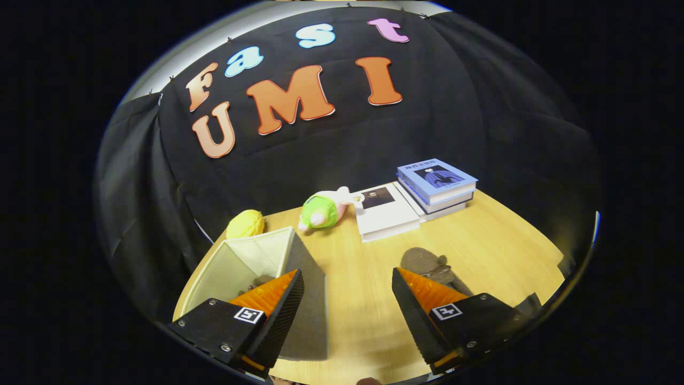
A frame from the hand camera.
> How far does the surface at [446, 300] lie from the point of view of this shot? Tell me briefly.
Estimated at 78 mm.
> How far does the surface at [407, 257] lie from the point of view of this shot? Tell me briefly.
Estimated at 302 mm.
> How far does the surface at [257, 202] lie from the point of view of this shot? Tell me briefly.
Estimated at 845 mm.
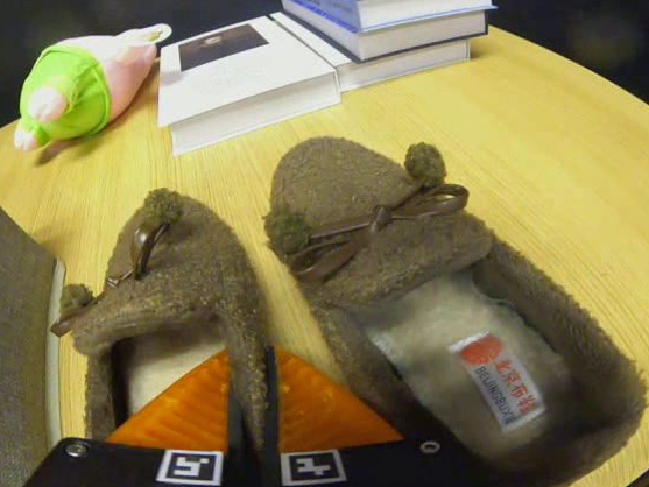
> How far does the surface at [348, 411] lie from the point of view of this shot? Tell me briefly.
Estimated at 103 mm.
> How far does the surface at [142, 322] lie from the point of view of this shot? Tell me briefly.
Estimated at 127 mm.
> How far does the surface at [489, 90] lie from the point of view of this shot? Tell me briefly.
Estimated at 314 mm.
